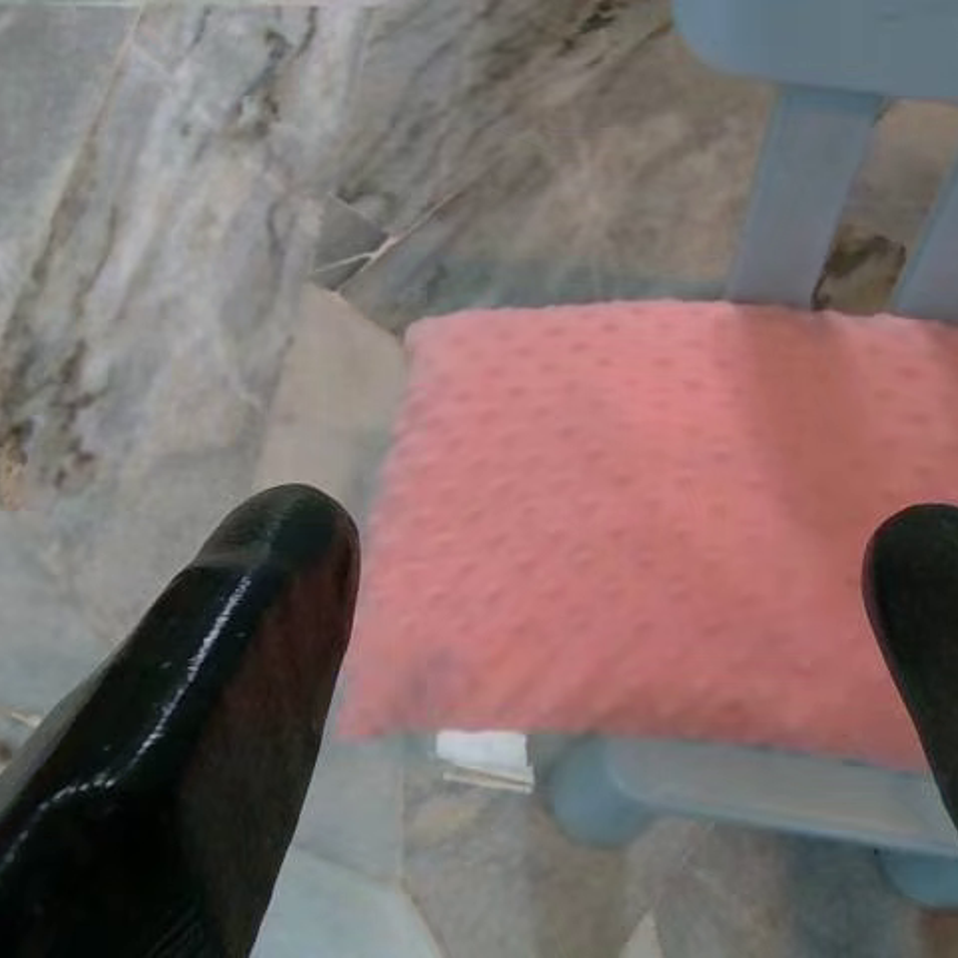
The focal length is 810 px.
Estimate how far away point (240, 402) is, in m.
0.802
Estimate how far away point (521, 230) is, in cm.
88.4
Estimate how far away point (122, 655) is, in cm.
6.6
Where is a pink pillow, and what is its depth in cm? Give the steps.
Location: (637, 493)
Endpoints: (764, 742), (791, 314)
Apparent span = √((791 − 764)² + (742 − 314)²) = 429 px
Real span ≈ 20.7 cm
Depth = focal length × real span / apparent span = 810 × 20.7 / 429 = 39.1 cm
